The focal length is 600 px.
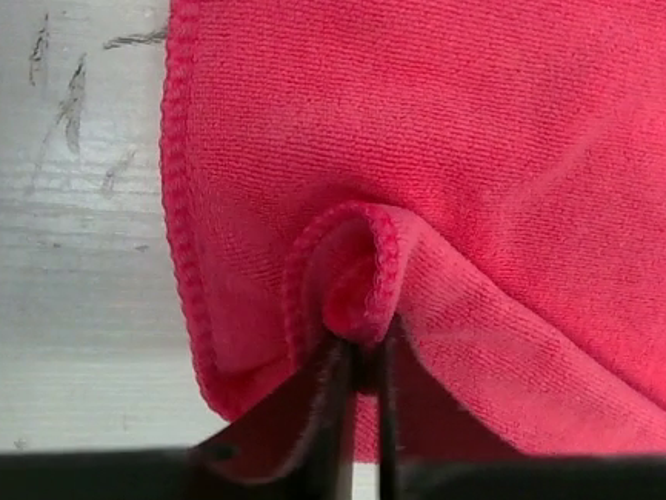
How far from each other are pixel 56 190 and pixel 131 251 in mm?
20

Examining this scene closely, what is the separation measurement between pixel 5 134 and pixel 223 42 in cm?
4.8

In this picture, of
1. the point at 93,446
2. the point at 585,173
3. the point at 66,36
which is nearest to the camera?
the point at 66,36

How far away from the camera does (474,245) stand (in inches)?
5.79

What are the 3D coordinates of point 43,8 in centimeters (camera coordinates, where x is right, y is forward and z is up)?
(-5.5, 11.8, 4.6)

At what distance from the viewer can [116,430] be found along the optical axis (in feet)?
0.54

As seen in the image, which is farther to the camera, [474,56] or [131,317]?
[131,317]

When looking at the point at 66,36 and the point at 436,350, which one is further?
the point at 436,350

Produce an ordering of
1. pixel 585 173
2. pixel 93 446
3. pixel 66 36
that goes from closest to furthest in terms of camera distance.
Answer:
pixel 66 36
pixel 585 173
pixel 93 446

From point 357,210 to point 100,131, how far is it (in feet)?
0.18

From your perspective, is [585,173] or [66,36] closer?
[66,36]

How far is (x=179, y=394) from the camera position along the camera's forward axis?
0.528 ft

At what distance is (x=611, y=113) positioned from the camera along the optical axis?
13.4cm

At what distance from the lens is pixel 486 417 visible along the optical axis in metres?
0.17

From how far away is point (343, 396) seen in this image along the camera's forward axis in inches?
3.74

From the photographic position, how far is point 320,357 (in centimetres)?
11.5

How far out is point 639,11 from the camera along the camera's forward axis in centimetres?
12.5

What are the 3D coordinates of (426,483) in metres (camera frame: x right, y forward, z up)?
(0.005, 0.033, -0.013)

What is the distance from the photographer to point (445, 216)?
5.62 inches

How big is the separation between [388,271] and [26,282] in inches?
3.20

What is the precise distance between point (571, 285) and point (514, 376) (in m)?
0.03

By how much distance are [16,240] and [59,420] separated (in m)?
0.05

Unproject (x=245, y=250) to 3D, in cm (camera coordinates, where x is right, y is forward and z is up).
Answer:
(-2.0, 14.2, 0.0)
